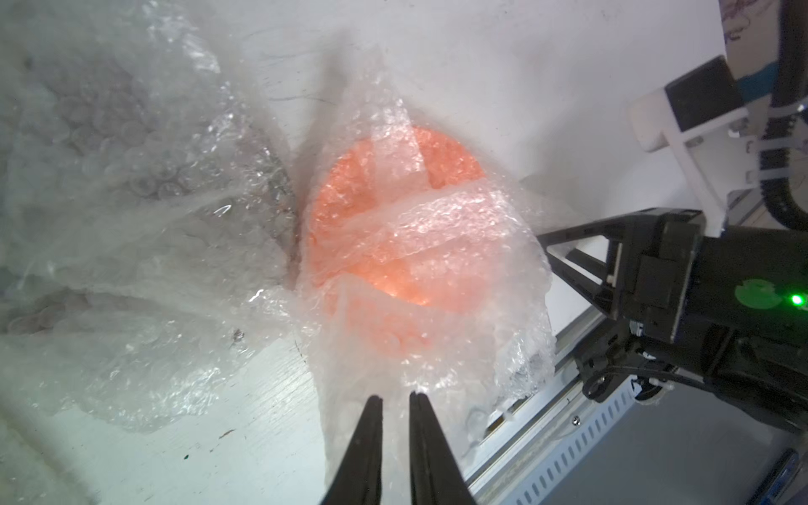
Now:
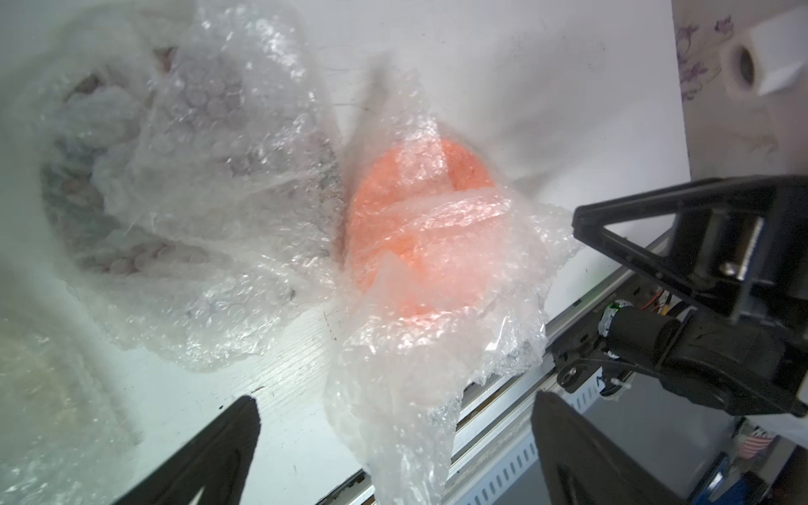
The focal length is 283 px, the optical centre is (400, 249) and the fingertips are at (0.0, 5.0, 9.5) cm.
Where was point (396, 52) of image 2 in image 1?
[353, 26]
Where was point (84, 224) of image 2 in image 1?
out of view
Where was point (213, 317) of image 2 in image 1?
[132, 377]
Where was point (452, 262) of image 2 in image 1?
[433, 274]
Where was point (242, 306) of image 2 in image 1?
[168, 359]
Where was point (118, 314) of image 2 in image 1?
[29, 380]
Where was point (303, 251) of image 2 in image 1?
[245, 282]
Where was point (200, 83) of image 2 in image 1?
[77, 93]
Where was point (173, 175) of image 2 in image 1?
[62, 210]
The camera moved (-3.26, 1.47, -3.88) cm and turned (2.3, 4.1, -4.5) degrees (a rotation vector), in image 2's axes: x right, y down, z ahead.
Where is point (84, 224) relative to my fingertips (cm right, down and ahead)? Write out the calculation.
Match in image 1: out of view, so can't triangulate
Estimated depth ≈ 15.4 cm
Right of the camera = (x - centre x) · depth / focal length = (84 - 400) · 15.4 / 283 = -17.2 cm
Down from the camera = (y - centre y) · depth / focal length = (224 - 249) · 15.4 / 283 = -1.4 cm
From the fingertips = (right, down, depth) - fingertips = (-17.2, -1.4, 15.4) - (0.0, 5.0, 9.5) = (-17.2, -6.4, 5.9) cm
Would the fingertips close on that exact spot? no
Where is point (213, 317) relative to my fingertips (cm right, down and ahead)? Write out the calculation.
Match in image 1: (132, 377)
Lens distortion: small
With the camera's turn undone = (132, 377) rotated by (-2.3, -4.1, 4.5) degrees = (74, 377)
Disparity in x = 74 - 213 = -139 px
Pixels from centre = 74 - 400 = -326 px
Depth = (focal length · move right - pixels from centre · move ahead) / disparity = (283 · (-3.26) - (-326) · (-3.88)) / (-139) = (-922.58 - 1264.88) / (-139) = -2187.46 / (-139) = 15.7 cm
Right of the camera ≈ -10.4 cm
Down from the camera ≈ 3.6 cm
From the fingertips = (right, down, depth) - fingertips = (-10.4, 3.6, 15.7) - (0.0, 5.0, 9.5) = (-10.4, -1.4, 6.2) cm
Would the fingertips close on that exact spot? no
